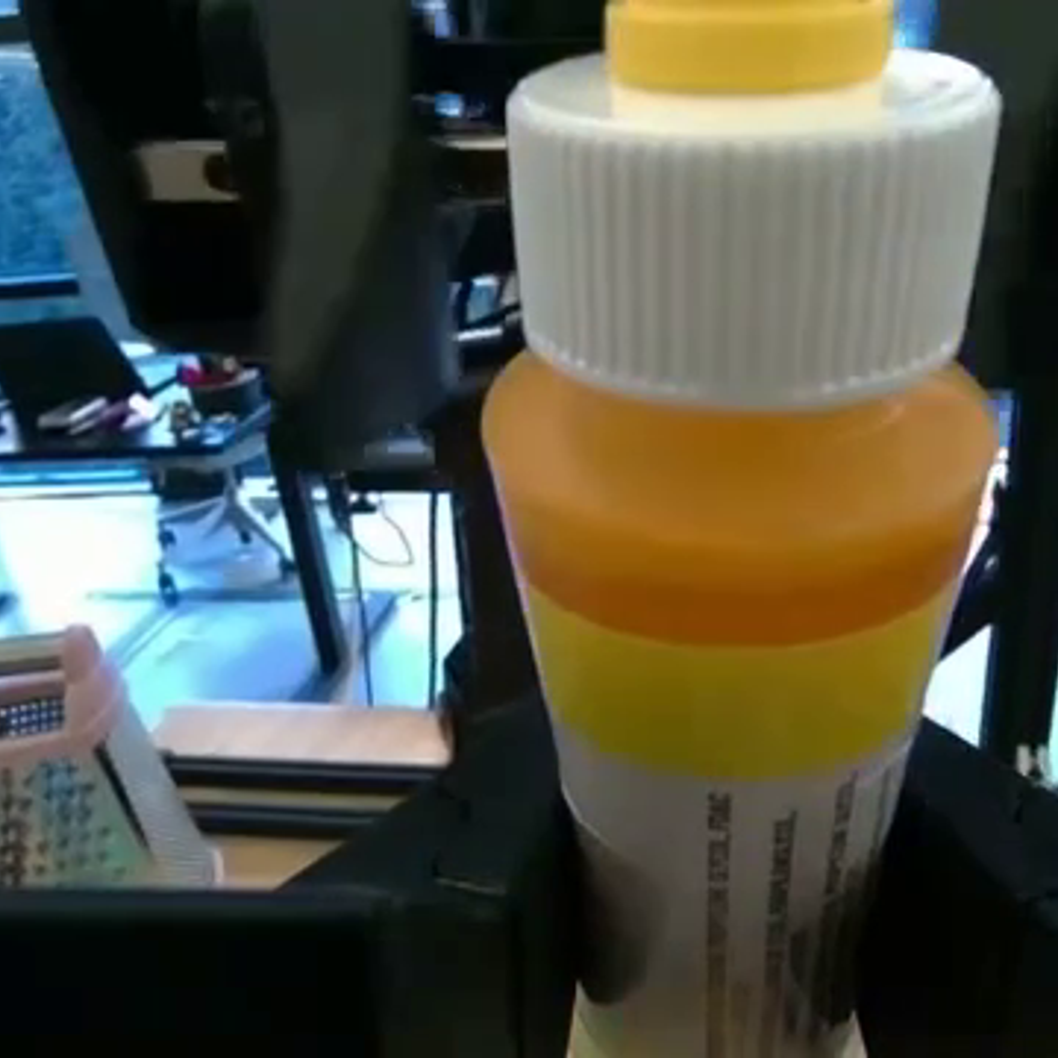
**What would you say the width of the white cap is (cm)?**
1.5 cm

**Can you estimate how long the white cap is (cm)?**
2.5 cm

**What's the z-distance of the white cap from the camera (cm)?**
4.5 cm

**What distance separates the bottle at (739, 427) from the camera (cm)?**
5.2 cm

